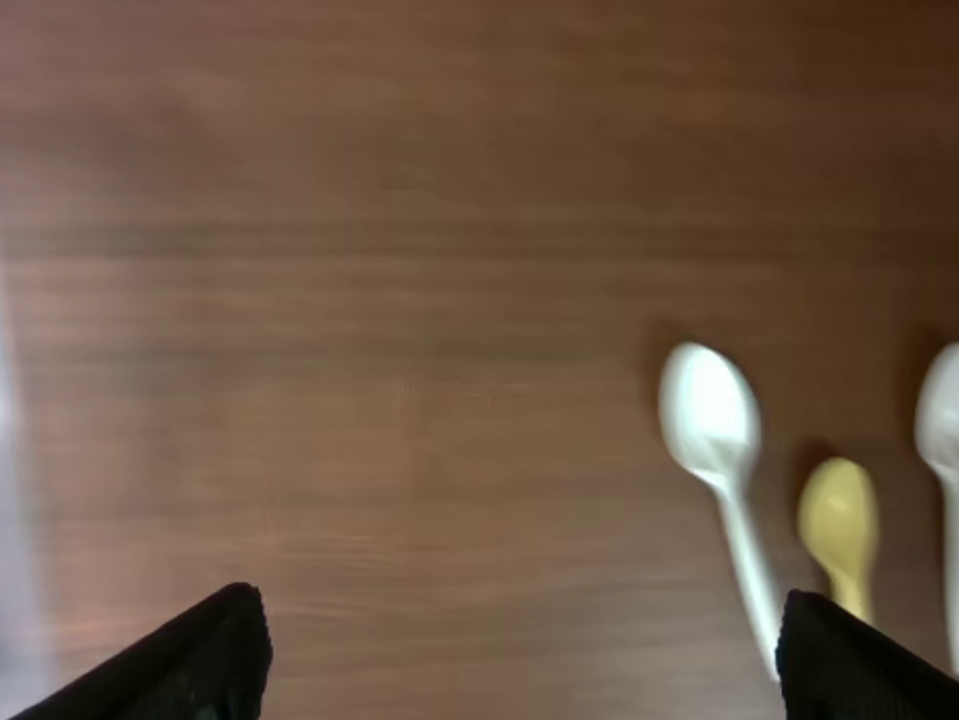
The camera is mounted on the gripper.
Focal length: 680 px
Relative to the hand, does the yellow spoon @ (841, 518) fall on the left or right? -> Right, I think.
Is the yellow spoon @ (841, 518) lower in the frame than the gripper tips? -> No.
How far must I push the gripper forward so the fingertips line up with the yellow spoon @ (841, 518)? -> The yellow spoon @ (841, 518): 179 mm.
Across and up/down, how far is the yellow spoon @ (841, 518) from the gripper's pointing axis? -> Move 143 mm right and 115 mm down.
